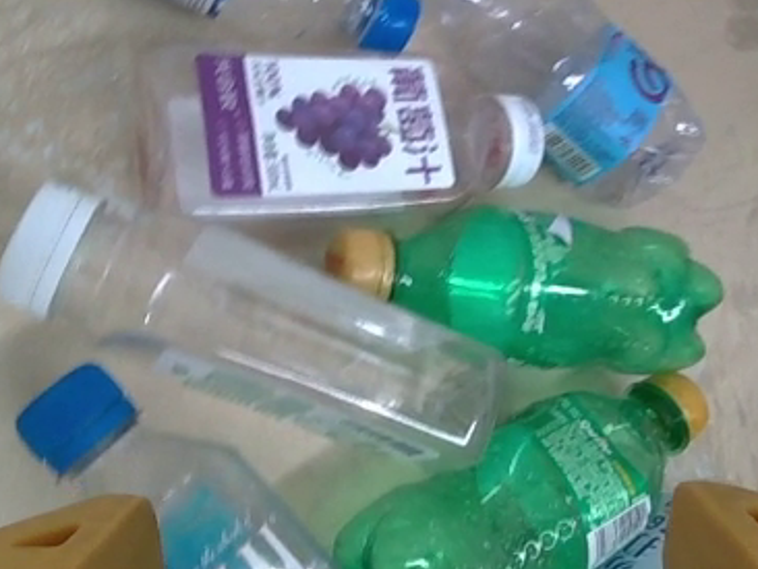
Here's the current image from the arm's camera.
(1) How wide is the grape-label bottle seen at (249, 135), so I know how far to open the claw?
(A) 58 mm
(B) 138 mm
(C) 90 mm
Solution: (A) 58 mm
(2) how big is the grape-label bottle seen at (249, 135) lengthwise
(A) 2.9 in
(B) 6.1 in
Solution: (B) 6.1 in
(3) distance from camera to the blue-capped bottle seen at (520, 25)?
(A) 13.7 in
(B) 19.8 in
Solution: (A) 13.7 in
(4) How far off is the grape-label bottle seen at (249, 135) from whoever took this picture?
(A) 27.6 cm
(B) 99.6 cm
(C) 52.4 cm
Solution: (A) 27.6 cm
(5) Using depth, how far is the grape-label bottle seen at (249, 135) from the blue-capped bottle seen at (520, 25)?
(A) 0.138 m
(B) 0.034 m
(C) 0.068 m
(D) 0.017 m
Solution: (A) 0.138 m
